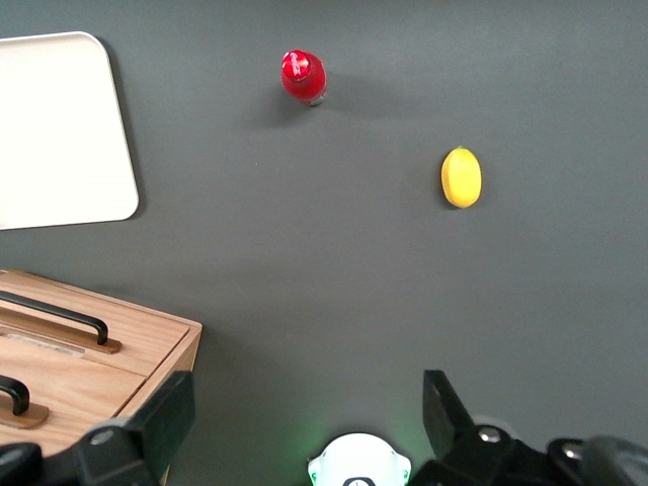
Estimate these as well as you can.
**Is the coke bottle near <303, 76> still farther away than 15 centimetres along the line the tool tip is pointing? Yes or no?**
yes

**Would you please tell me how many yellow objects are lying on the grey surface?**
There is one yellow object on the grey surface.

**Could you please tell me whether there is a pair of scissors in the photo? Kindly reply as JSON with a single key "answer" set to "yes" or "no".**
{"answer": "no"}

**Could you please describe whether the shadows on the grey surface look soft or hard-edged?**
The shadows on the grey surface look mostly soft and diffuse.

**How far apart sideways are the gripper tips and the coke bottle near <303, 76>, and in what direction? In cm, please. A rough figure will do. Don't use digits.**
left by two centimetres

